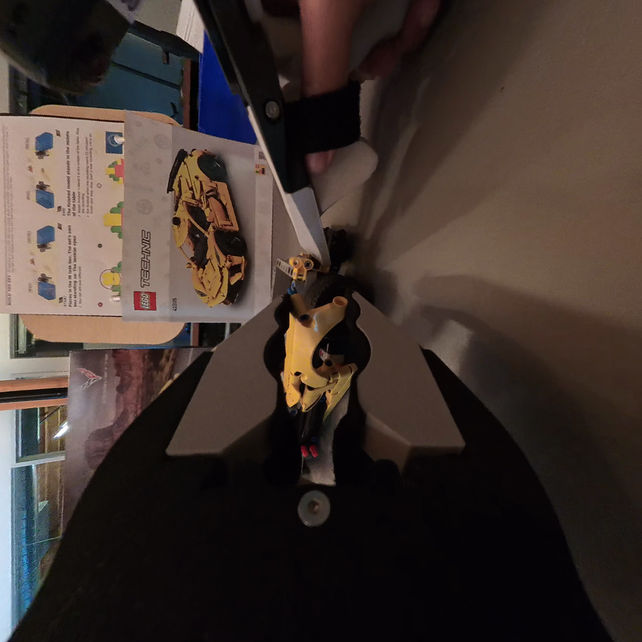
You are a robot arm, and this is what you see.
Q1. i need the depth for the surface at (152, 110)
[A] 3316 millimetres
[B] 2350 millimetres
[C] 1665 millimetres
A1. A

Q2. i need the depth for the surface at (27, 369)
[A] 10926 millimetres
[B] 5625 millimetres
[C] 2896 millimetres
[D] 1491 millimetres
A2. C

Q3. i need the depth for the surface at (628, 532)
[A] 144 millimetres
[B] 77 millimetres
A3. B

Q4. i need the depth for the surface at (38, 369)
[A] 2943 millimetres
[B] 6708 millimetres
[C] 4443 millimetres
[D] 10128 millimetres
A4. A

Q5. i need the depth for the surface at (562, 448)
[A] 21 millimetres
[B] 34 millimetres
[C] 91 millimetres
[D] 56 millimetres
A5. C

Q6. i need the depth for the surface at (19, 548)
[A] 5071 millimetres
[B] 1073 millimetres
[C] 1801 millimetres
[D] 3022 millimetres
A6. D

